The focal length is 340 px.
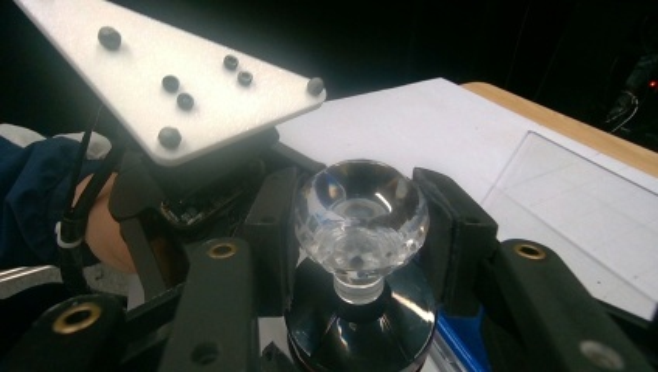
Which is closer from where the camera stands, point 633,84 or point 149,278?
point 149,278

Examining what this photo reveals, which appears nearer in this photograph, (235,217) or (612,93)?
(235,217)

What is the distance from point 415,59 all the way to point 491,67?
1.014ft

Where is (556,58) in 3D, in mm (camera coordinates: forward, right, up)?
(1219, 830, 466)

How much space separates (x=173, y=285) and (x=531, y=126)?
0.47m

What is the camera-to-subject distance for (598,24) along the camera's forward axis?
3.723 feet

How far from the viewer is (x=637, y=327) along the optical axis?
0.197ft

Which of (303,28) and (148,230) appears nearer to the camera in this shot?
(148,230)

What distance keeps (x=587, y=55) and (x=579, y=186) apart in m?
1.33

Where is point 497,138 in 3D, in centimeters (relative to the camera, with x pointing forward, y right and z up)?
(41.6, 20.9, 5.8)

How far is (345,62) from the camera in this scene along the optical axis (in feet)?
4.08

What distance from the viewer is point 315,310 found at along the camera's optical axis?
3.69 inches

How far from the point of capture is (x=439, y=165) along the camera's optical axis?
1.218 ft

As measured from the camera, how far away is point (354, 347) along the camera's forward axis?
8.8 cm

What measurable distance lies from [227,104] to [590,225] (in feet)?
0.81

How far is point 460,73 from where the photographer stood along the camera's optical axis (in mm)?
1435

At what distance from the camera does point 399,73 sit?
55.53 inches

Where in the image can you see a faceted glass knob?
[360, 214]
